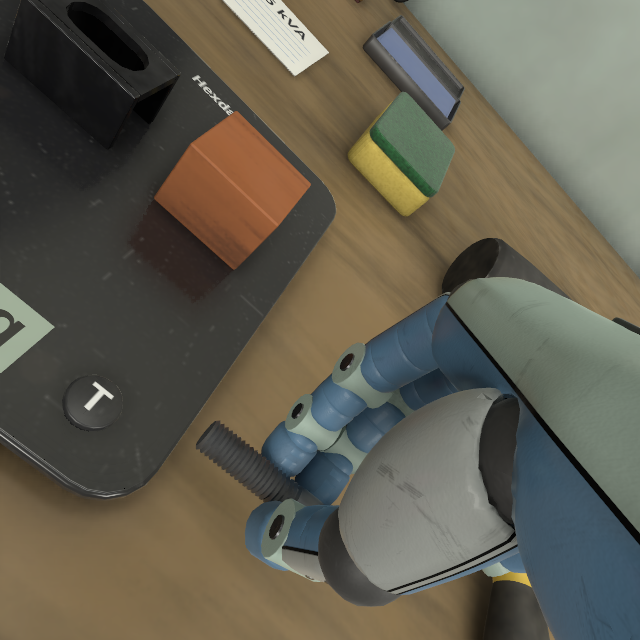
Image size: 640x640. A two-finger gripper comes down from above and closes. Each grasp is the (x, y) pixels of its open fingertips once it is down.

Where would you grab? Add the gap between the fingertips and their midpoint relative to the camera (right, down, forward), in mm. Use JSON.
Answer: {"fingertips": [[164, 147], [279, 256]], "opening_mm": 68, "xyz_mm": [-43, -52, 235]}

